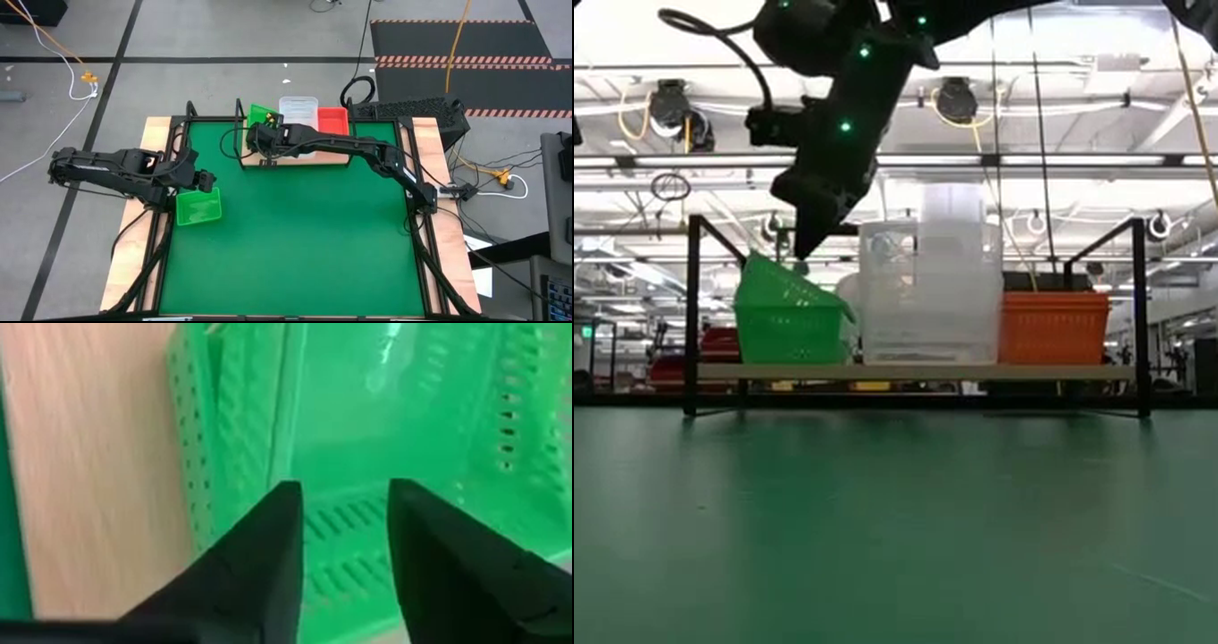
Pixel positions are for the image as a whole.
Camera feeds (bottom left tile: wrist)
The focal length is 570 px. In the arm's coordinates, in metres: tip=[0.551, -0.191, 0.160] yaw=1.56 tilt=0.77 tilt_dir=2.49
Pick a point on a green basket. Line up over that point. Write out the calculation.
Green basket: at (463, 364)
Spot straight below the gripper: (174, 517)
Gap right in the image ≈ 0.115 m
Gap up in the image ≈ 0.065 m
Image right, in the arm's axes = (cos(yaw), sin(yaw)) = (cos(1.56), sin(1.56)) = (0.011, 1.000)
Image up, in the arm's axes = (-sin(yaw), cos(yaw)) = (-1.000, 0.011)
Move = gap right × image right + gap up × image up = 0.115 × (0.011, 1.000) + 0.065 × (-1.000, 0.011) = (-0.064, 0.116) m
Goal = tip + move = (0.551, -0.191) + (-0.064, 0.116) = (0.487, -0.075) m
Length of the move = √((-0.064)² + 0.116²) = 0.132 m
Already lined up (within 0.02 m)? 0.132 ≥ 0.02, so no
